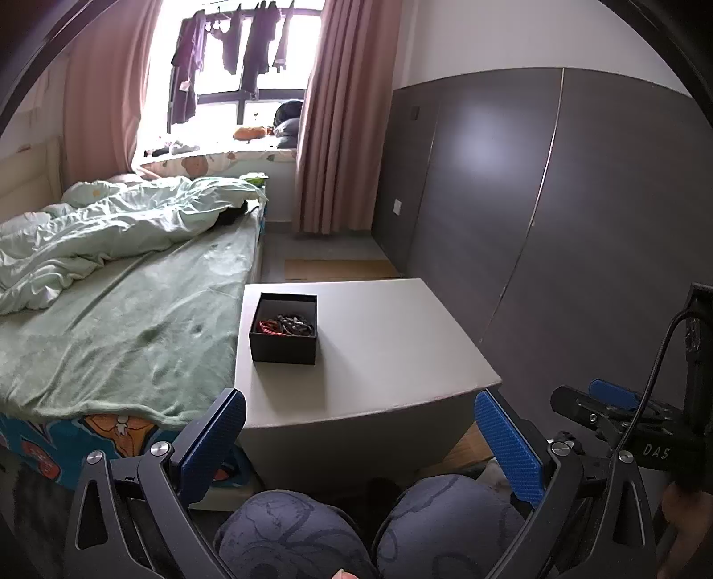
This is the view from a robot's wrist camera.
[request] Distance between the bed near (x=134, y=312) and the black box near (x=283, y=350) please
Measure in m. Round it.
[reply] ~0.37 m
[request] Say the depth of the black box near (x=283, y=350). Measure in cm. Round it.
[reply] 40 cm from the camera.
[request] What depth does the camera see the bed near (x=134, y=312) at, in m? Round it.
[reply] That's 0.44 m.
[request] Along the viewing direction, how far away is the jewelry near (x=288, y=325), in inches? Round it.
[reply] Its depth is about 17 in.
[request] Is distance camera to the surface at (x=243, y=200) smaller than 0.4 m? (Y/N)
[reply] N
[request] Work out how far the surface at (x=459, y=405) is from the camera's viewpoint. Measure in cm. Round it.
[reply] It's roughly 42 cm from the lens.
